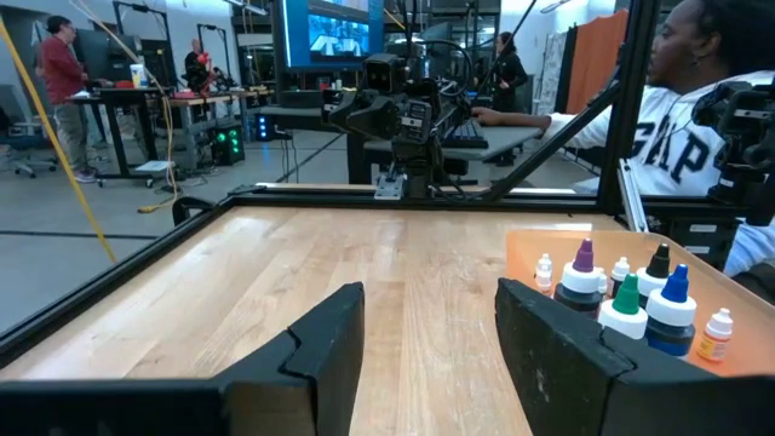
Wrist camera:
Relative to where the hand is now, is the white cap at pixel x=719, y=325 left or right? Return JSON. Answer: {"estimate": "right"}
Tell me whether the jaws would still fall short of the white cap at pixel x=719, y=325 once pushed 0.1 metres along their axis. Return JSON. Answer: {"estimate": true}
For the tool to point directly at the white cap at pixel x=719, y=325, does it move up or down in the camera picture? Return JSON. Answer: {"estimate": "down"}
